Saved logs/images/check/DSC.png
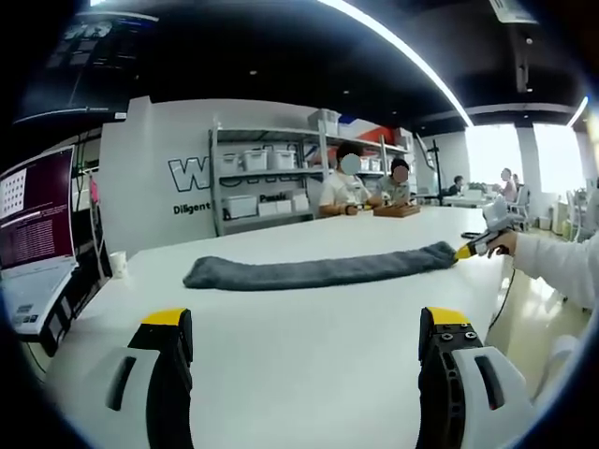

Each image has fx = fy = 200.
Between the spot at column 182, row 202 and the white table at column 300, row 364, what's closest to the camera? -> the white table at column 300, row 364
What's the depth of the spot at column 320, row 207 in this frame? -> 67.3in
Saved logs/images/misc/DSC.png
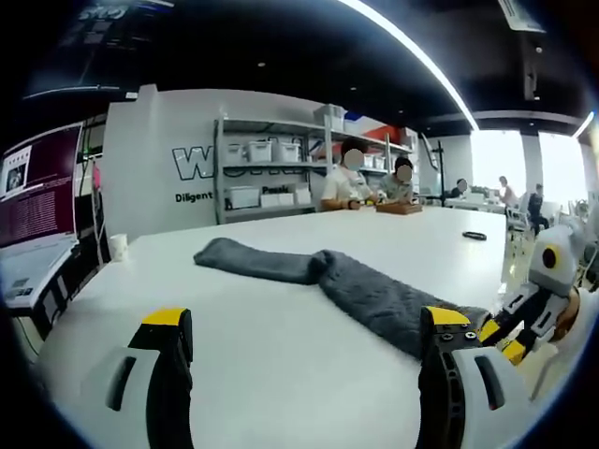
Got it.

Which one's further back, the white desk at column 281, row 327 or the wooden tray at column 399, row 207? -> the wooden tray
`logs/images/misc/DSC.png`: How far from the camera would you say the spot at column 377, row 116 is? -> 155.3in
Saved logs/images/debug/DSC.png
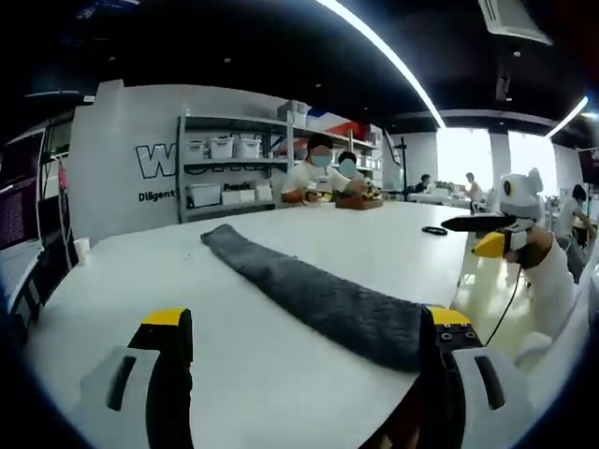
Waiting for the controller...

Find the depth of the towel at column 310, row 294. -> 11.6in
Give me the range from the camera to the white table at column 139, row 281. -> 13.2in
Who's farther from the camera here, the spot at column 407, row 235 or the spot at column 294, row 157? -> the spot at column 294, row 157
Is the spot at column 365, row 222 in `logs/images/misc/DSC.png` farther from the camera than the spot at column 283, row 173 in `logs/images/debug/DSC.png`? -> no
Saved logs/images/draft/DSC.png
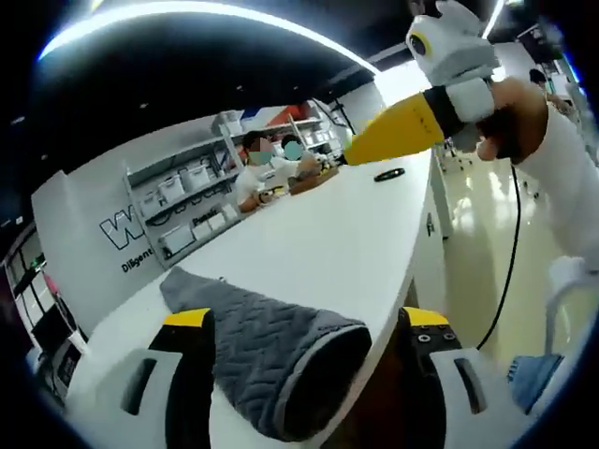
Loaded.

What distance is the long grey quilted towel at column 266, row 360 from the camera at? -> 5.1in
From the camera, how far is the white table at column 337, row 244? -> 13.5in
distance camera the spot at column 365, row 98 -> 194.2in
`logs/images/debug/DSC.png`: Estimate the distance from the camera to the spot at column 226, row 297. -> 12.5in
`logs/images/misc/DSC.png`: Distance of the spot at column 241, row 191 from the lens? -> 93.3in
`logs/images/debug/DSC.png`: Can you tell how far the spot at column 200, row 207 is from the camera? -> 82.4in
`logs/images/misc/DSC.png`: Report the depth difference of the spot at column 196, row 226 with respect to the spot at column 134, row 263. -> 79.8in
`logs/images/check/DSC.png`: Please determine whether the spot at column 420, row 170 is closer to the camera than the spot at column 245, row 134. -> no
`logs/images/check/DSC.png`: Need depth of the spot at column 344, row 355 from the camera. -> 8.3in
